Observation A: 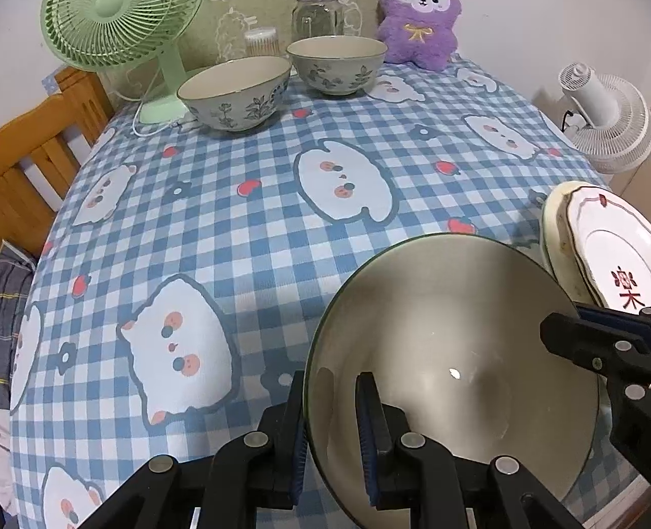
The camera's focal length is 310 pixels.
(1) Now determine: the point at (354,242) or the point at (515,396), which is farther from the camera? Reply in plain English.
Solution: Of the two, the point at (354,242) and the point at (515,396), the farther is the point at (354,242).
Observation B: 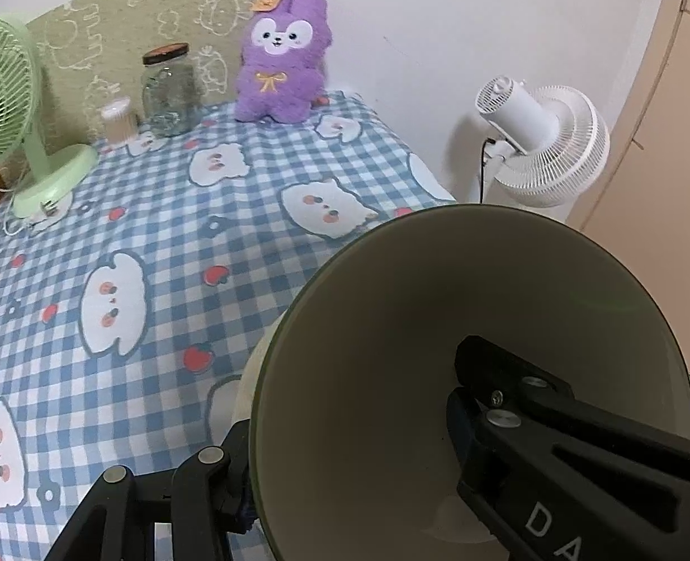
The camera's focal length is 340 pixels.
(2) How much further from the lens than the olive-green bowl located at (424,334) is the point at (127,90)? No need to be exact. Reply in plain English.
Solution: From the viewpoint, the point at (127,90) is farther than the olive-green bowl located at (424,334) by approximately 32 centimetres.
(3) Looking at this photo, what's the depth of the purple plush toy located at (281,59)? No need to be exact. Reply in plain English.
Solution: As far as I can tell, the purple plush toy located at (281,59) is 41 centimetres from the camera.
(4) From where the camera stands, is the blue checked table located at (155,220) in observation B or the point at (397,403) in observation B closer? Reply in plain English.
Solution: Looking at the blue checked table located at (155,220) in observation B and the point at (397,403) in observation B, the camera sits closer to the point at (397,403) in observation B.
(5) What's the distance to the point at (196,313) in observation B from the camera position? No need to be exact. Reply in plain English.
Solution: The depth of the point at (196,313) in observation B is 26 centimetres.
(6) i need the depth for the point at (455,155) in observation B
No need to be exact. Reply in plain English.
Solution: The point at (455,155) in observation B lies at roughly 79 centimetres from the camera.
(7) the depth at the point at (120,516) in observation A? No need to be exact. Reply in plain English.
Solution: The scene depth at the point at (120,516) in observation A is 4 centimetres.
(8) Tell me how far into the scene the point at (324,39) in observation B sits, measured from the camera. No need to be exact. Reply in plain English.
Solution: The estimated depth of the point at (324,39) in observation B from the camera is 42 centimetres.
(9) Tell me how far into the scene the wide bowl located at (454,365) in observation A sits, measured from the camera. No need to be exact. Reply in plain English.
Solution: The photo places the wide bowl located at (454,365) in observation A at a depth of 14 centimetres.
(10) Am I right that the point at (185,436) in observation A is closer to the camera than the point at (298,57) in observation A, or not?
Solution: yes
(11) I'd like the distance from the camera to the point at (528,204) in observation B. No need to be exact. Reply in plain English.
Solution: From where the picture was taken, the point at (528,204) in observation B is about 62 centimetres away.
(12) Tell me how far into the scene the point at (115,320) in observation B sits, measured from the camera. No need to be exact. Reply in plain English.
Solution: The distance from the camera to the point at (115,320) in observation B comes out to 25 centimetres.
